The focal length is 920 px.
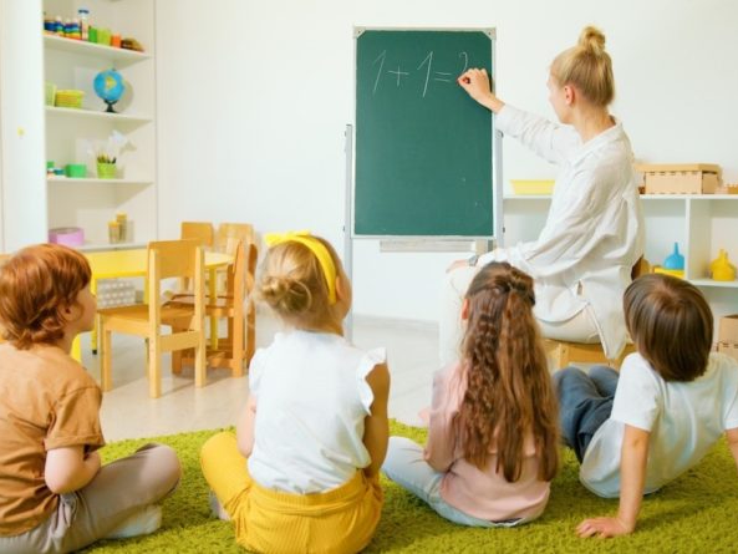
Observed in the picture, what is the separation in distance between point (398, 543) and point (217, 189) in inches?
191

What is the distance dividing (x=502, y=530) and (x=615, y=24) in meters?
3.57

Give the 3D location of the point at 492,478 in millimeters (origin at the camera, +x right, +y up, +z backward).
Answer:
(304, -498, -2271)

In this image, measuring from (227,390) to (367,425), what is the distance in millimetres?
2099

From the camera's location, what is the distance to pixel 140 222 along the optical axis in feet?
23.3

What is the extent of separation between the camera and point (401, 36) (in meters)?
3.81

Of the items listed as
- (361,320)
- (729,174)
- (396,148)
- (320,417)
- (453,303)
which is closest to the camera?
(320,417)

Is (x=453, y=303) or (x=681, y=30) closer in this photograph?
(x=453, y=303)

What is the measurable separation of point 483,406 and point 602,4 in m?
3.64

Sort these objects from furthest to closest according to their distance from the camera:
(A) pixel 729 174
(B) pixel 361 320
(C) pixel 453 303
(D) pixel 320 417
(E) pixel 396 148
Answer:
1. (B) pixel 361 320
2. (A) pixel 729 174
3. (E) pixel 396 148
4. (C) pixel 453 303
5. (D) pixel 320 417

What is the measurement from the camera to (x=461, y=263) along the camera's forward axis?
3.27m

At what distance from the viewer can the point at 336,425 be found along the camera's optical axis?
2.03 metres

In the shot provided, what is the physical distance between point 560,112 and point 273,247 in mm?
1353

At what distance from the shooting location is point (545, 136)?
134 inches

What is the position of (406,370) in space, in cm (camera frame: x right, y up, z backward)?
(19, -47, -460)

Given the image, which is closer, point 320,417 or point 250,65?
point 320,417

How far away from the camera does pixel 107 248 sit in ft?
22.2

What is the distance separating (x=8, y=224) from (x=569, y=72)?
14.6 feet

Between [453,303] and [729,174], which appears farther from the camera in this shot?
[729,174]

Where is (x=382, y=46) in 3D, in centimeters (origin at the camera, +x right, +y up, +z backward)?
(6, 95, -381)

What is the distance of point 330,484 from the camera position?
6.79 feet

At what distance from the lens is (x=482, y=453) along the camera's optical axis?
2193 millimetres

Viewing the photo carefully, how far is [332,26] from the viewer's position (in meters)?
6.11
